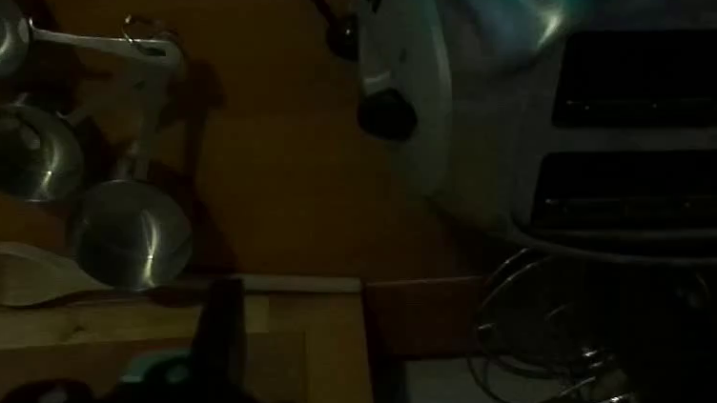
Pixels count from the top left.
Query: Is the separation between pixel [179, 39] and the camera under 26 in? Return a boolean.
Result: true
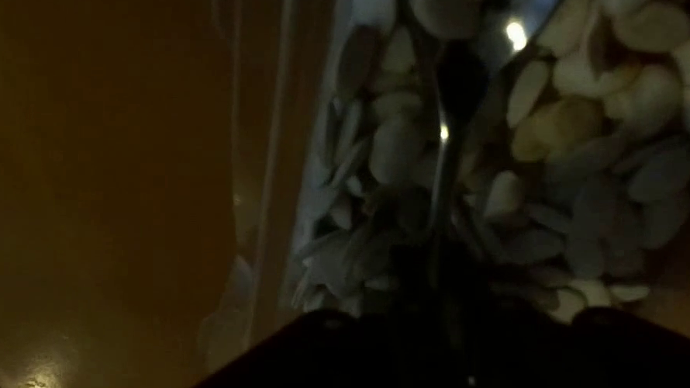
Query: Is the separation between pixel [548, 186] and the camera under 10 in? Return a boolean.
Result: true
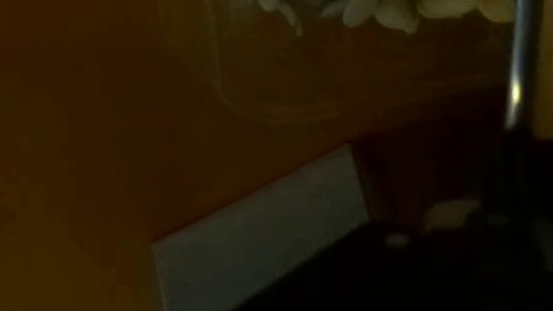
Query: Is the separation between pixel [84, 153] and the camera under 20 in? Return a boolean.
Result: true
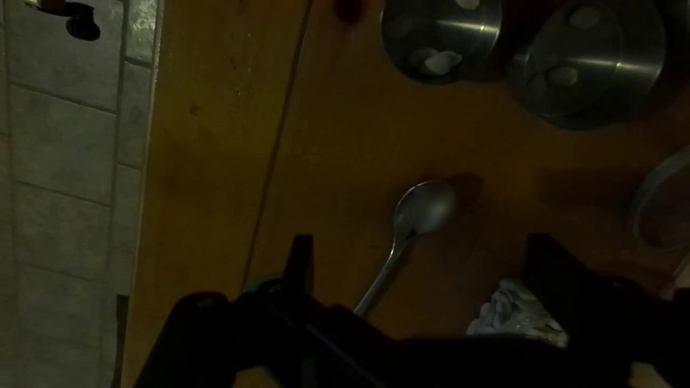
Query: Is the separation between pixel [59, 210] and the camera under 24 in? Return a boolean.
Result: false
